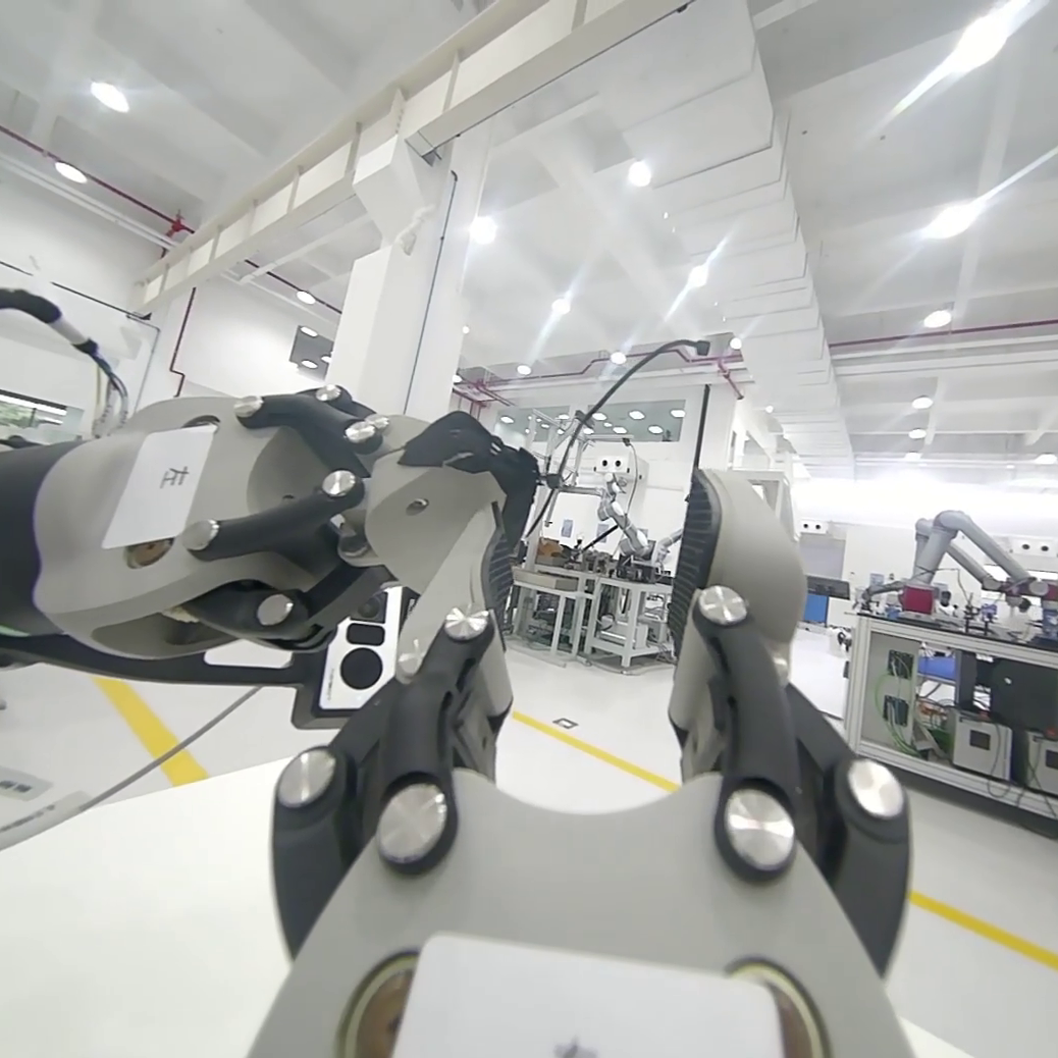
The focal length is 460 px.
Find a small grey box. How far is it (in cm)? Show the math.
Position in the image: (983, 745)
Endpoints: (978, 772), (987, 721)
Size in the image = √((987 − 978)² + (772 − 721)²) = 52 px
Actual size ≈ 27.6 cm
Distance = focal length × actual size ÷ size in the image = 460 × 27.6 ÷ 52 = 244.2 cm
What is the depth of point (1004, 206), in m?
3.48
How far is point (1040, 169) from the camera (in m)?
3.18
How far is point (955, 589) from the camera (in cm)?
334.5
